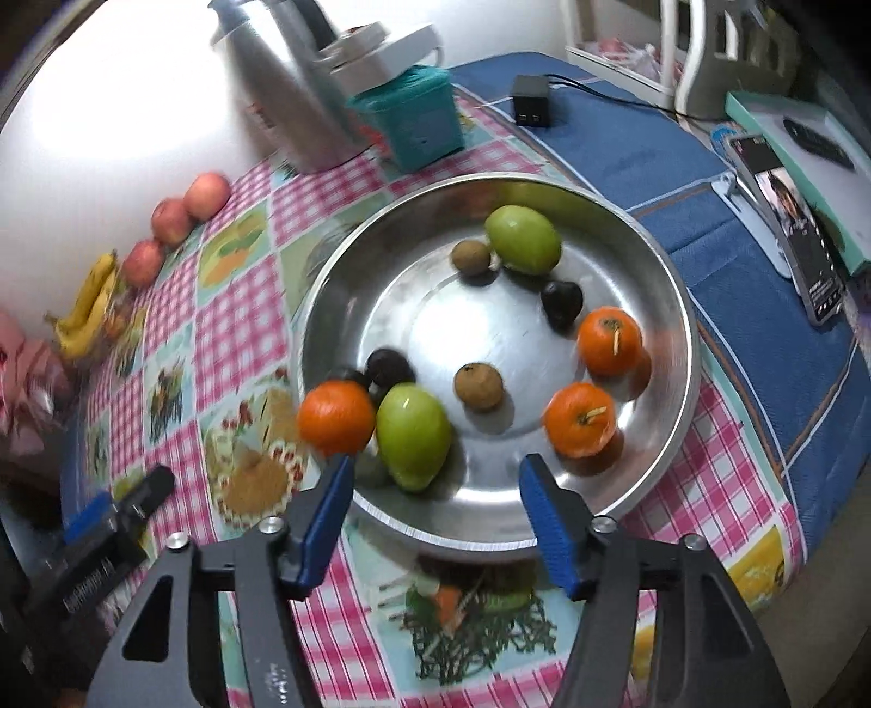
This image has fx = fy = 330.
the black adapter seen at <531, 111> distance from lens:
23.6 centimetres
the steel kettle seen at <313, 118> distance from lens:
24.9 centimetres
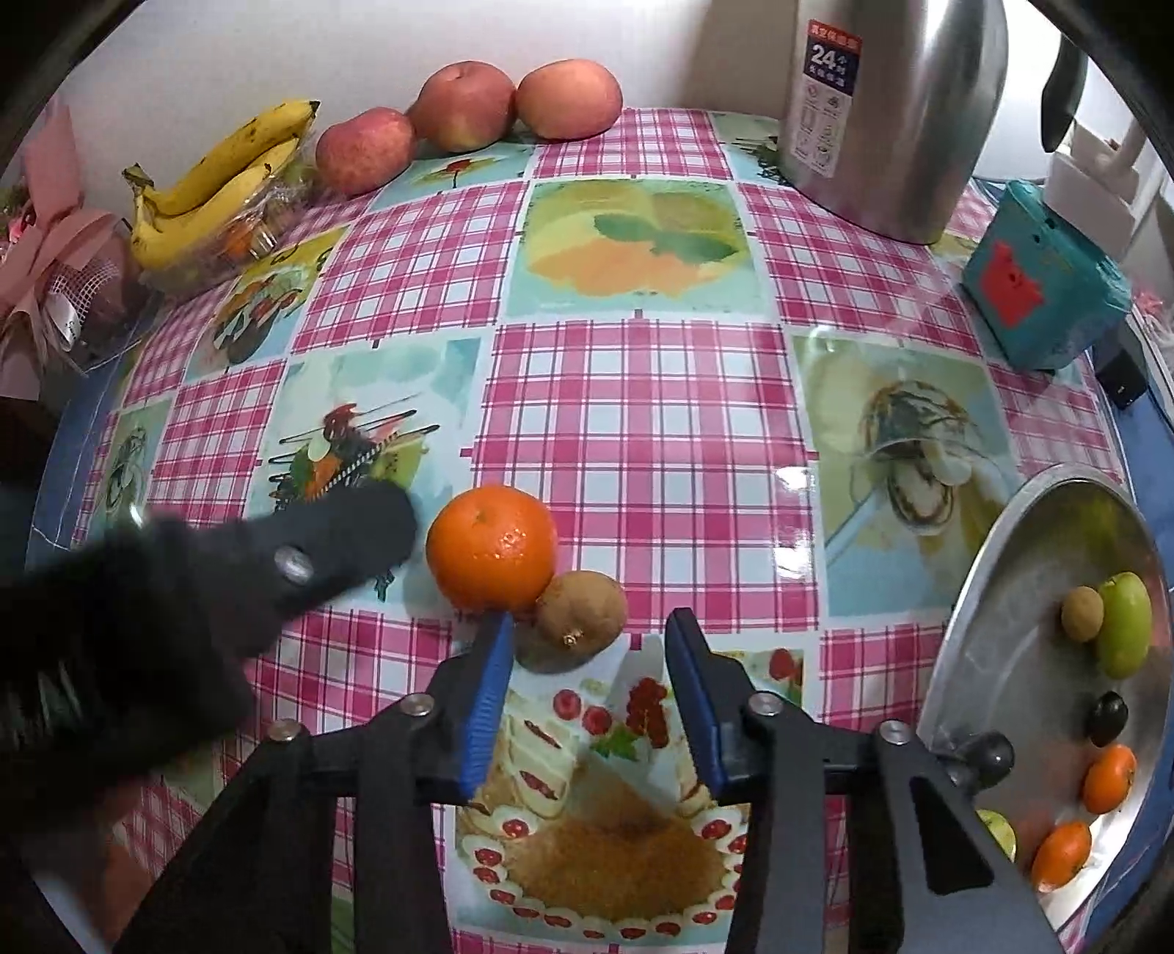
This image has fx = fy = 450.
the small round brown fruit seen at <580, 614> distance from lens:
11.8 centimetres
